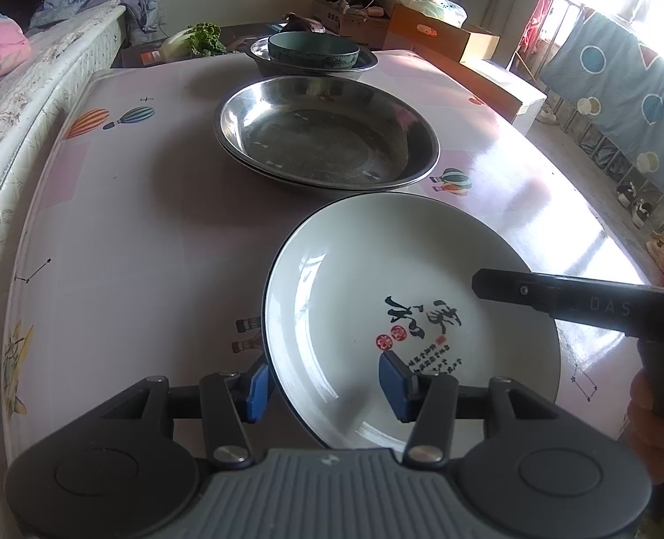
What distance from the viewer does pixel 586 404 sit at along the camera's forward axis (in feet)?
0.600

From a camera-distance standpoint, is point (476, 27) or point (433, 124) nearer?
point (433, 124)

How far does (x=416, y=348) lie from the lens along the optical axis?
0.581ft

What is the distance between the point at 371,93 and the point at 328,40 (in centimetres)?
14.7

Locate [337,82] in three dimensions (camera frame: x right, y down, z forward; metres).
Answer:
(0.007, -0.199, 0.310)

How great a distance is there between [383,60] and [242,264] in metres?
0.475

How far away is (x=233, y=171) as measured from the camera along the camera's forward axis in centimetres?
25.6

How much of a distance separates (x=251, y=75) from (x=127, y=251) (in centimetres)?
30.4

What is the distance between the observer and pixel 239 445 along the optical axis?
0.062m

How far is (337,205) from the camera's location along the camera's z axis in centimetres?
19.4

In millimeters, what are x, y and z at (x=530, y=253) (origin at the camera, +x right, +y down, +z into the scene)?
(181, -16, 264)

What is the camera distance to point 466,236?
20.6 centimetres

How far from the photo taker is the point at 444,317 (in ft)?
0.623

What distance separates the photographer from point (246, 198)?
240 millimetres

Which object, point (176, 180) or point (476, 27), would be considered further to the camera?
point (476, 27)

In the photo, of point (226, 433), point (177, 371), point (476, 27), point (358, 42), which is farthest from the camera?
point (358, 42)

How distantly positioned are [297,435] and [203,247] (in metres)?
0.133

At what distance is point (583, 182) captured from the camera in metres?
1.431

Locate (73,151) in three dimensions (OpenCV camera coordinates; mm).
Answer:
(-271, -128, 252)

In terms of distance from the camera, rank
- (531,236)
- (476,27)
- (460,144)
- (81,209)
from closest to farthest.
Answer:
(81,209) → (531,236) → (460,144) → (476,27)

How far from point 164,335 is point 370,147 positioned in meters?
0.239

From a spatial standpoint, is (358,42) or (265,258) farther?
(358,42)

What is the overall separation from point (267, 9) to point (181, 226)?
182.3 cm
